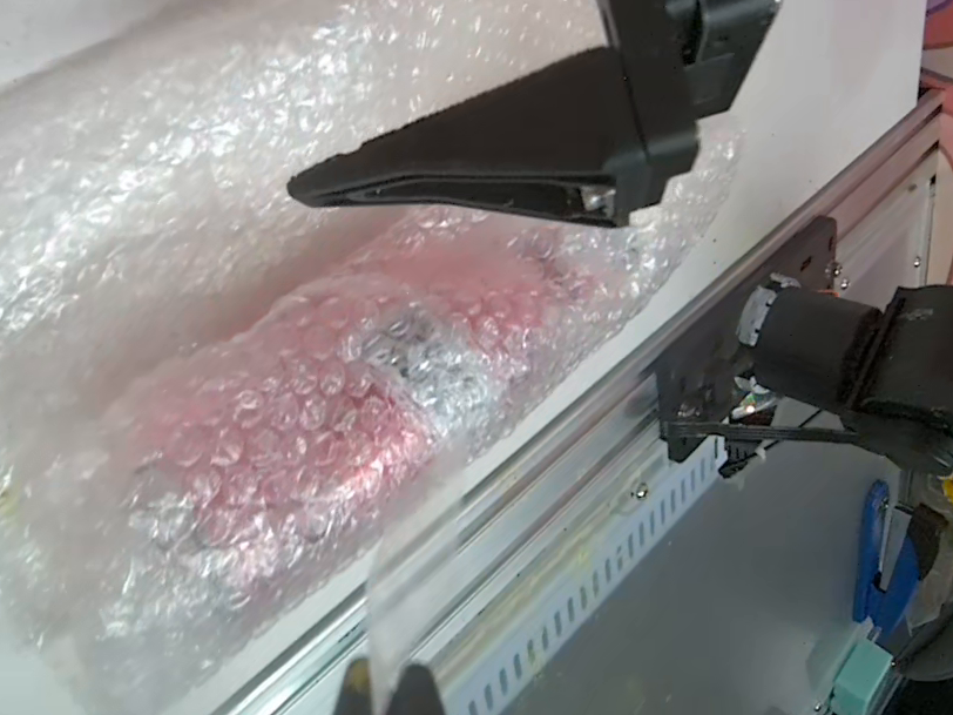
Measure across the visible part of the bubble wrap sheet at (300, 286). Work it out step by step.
Physical size ~ 14.5 cm
Opposite edges: (126, 36), (428, 470)
Size in pixels = sqrt((428 - 126)**2 + (470 - 36)**2) = 529 px
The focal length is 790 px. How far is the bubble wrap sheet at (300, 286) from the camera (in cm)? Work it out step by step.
Distance from the camera = focal length * physical size / size in pixels = 790 * 14.5 / 529 = 21.7 cm
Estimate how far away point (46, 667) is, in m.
0.240
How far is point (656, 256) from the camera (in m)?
0.310
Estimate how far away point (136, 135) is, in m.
0.220
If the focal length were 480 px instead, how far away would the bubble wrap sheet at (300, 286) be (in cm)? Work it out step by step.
Distance from the camera = focal length * physical size / size in pixels = 480 * 14.5 / 529 = 13.2 cm
